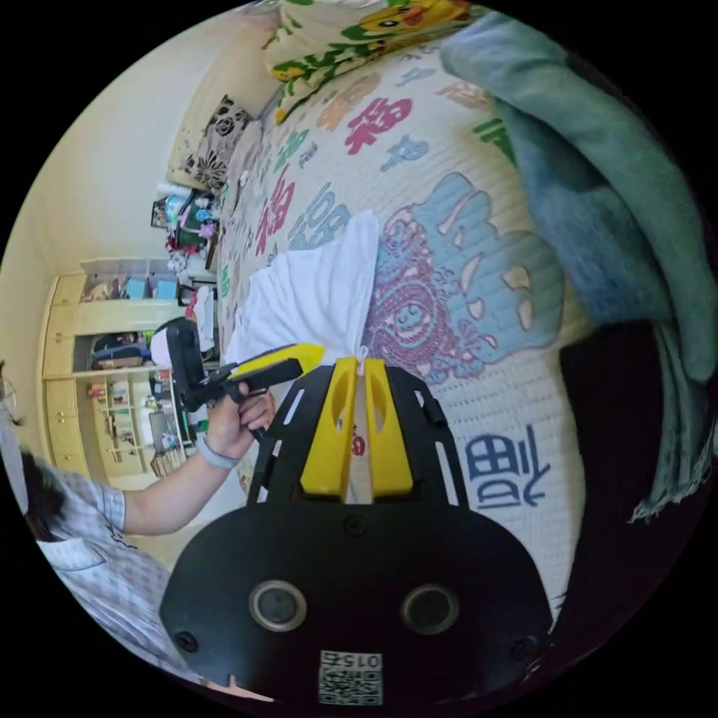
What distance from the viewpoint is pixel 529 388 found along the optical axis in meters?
0.108

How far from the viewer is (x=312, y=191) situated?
0.872ft

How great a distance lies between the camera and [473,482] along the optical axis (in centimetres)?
13.2

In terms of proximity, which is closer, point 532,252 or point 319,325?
point 532,252

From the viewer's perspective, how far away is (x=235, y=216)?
76.1cm

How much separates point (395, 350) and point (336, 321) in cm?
7.9

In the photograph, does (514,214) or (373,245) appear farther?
(373,245)

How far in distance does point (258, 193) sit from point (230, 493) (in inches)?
132.43

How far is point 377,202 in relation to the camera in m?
0.182

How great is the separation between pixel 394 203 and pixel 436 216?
2.05 inches

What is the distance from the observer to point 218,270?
1.024 metres

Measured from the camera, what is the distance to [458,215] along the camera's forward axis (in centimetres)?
12.9

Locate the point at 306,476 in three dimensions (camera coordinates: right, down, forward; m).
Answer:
(-0.017, 0.036, 0.061)

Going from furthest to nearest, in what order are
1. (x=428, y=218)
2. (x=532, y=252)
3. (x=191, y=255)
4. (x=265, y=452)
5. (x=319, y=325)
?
(x=191, y=255) → (x=319, y=325) → (x=428, y=218) → (x=532, y=252) → (x=265, y=452)

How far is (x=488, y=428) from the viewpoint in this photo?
0.418 feet

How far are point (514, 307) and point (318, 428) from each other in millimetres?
136

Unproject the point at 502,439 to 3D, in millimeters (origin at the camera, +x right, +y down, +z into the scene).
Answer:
(100, 52, 120)

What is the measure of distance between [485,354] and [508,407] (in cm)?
3.9

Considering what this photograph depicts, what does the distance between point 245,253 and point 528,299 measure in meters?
0.663

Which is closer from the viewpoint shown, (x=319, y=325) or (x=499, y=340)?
(x=499, y=340)

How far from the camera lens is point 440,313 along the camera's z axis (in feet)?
0.491

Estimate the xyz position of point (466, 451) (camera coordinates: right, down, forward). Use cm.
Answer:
(8.1, 6.6, 13.8)

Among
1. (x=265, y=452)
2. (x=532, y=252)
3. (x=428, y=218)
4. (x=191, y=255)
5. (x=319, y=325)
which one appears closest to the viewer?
(x=265, y=452)
